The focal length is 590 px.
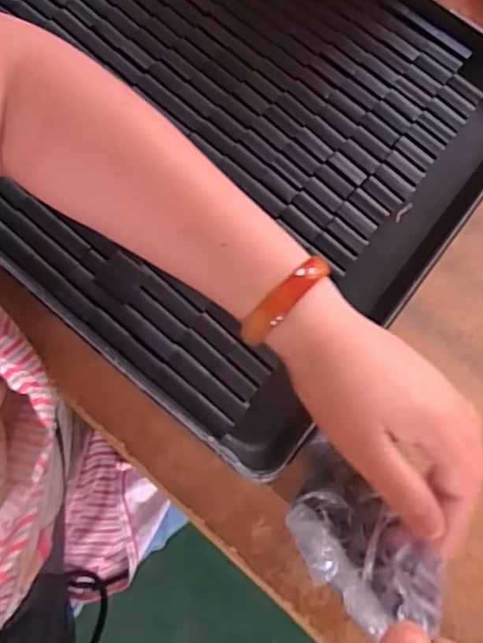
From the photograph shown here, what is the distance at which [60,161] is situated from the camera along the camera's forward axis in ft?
0.967

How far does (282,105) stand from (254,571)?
34.4cm

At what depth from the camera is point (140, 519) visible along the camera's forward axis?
54.1 centimetres

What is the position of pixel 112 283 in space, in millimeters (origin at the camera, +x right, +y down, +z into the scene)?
(-95, -30, 426)

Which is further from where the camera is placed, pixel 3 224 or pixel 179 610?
pixel 179 610

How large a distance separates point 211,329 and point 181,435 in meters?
0.081

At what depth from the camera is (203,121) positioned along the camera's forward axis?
17.56 inches

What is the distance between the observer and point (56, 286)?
0.426 metres

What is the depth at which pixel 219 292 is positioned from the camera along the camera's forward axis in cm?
31.8

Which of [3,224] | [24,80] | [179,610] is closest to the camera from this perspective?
[24,80]

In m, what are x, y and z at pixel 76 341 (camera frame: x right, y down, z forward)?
(-0.124, 0.012, 0.442)

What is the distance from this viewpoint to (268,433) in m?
0.432

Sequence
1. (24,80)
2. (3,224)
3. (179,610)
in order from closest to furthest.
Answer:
1. (24,80)
2. (3,224)
3. (179,610)

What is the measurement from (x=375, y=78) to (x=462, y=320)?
205 mm

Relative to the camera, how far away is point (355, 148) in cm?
45.4

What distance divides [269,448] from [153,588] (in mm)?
783

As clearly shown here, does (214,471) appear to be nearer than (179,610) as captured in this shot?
Yes

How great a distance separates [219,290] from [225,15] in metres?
0.281

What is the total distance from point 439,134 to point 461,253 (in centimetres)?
9.7

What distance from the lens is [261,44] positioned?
463 mm

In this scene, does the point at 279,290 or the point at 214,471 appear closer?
the point at 279,290

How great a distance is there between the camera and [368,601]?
31.7cm

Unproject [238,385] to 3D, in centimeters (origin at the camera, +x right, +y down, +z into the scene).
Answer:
(-0.3, 4.2, 42.5)
